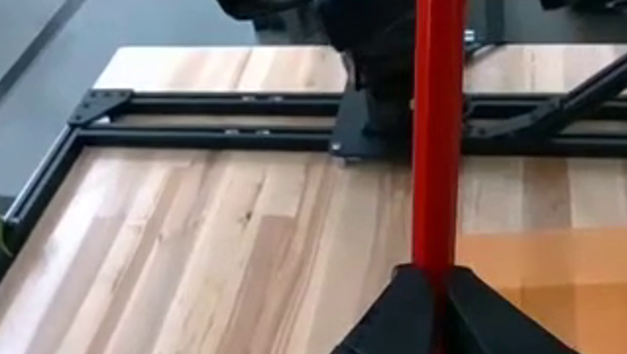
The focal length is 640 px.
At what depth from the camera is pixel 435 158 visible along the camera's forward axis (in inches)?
3.75

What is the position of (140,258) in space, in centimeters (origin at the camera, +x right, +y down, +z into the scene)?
(-16.5, 7.9, 63.8)

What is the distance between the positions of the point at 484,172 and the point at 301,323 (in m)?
0.23

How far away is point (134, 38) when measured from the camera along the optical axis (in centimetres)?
255.1

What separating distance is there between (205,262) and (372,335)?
555 mm

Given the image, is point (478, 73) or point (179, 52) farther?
point (179, 52)

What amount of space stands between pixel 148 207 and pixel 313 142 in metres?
0.18

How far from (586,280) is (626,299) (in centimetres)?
3.5

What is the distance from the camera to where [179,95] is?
774 mm

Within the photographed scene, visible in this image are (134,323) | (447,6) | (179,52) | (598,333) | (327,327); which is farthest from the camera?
(179,52)

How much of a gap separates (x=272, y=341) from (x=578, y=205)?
30.5cm

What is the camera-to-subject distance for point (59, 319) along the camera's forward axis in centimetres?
60.7

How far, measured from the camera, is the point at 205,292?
0.59 meters

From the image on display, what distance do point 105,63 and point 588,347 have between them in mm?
2286

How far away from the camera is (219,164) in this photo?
2.321ft

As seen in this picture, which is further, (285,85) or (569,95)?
(285,85)

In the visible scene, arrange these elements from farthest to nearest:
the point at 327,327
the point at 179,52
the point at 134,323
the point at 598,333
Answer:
the point at 179,52 → the point at 134,323 → the point at 327,327 → the point at 598,333

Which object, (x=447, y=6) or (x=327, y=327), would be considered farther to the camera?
(x=327, y=327)

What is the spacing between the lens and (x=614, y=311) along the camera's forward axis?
19.38 inches

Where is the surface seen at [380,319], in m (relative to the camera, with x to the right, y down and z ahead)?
(0.009, 0.018, 0.082)

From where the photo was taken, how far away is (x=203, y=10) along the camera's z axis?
2.60m

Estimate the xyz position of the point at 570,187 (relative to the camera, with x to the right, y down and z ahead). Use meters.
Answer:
(0.247, 0.010, 0.587)

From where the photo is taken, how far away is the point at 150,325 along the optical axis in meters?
0.58
